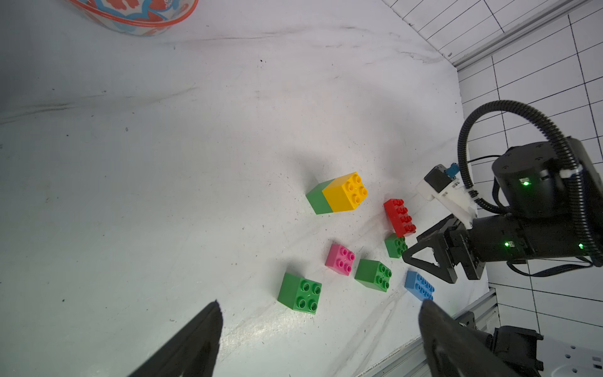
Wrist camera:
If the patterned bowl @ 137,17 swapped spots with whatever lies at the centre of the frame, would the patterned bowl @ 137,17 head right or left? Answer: Right
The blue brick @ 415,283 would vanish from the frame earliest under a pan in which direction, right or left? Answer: Left
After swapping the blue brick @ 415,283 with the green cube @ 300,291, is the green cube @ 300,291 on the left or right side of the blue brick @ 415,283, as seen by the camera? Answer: Right
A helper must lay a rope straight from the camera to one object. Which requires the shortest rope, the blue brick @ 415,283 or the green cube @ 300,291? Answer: The green cube
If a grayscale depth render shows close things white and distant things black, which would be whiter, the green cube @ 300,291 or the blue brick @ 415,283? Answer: The green cube
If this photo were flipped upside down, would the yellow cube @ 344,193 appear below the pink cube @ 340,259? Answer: Yes
